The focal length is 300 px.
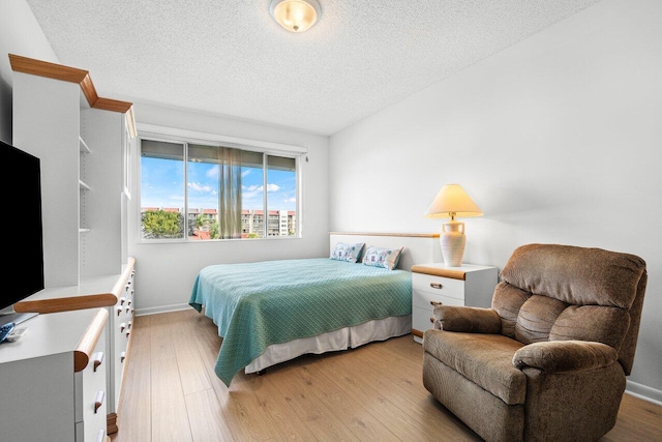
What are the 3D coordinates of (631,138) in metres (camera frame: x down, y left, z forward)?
(-0.56, -2.04, 2.00)

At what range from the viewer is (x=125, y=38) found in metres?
2.46

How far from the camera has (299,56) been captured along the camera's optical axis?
2.73m

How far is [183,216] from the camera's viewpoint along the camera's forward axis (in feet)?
13.6

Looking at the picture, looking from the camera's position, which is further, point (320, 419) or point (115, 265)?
point (115, 265)

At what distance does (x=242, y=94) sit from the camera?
3.53 m

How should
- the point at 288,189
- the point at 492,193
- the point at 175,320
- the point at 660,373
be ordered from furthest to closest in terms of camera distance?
the point at 288,189, the point at 175,320, the point at 492,193, the point at 660,373

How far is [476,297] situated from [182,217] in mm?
3764

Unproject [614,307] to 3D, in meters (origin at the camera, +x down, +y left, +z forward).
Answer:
(0.45, -1.47, 1.53)

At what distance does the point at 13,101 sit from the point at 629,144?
3.79m

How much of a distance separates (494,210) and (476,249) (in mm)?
434

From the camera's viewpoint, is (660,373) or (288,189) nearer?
(660,373)

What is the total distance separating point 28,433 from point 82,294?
807mm

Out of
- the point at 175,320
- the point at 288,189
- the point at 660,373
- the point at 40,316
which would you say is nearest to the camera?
the point at 40,316

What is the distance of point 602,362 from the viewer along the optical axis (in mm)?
1398

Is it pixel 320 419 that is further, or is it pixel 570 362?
pixel 320 419

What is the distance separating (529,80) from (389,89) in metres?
1.43

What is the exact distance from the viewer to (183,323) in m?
3.43

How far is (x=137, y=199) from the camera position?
150 inches

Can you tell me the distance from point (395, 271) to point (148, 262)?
3.12 meters

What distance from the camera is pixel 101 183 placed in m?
2.16

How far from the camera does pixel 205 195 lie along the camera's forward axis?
14.1ft

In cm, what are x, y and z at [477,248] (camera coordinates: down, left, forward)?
(28, -146, 294)
